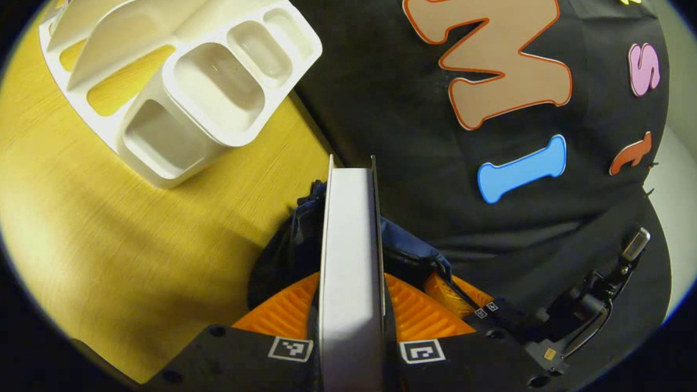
Work out how far pixel 550,227 is from the camera's viewpoint.

about 0.659m

distance camera pixel 385,286

about 0.118m

What's the camera's distance to pixel 363,48?

about 0.370m

what is distance of pixel 232,239 to the camera

about 0.306m

which one is more distant pixel 487,60 or pixel 360,331

pixel 487,60

From the camera, how far is pixel 199,52?

about 0.144m

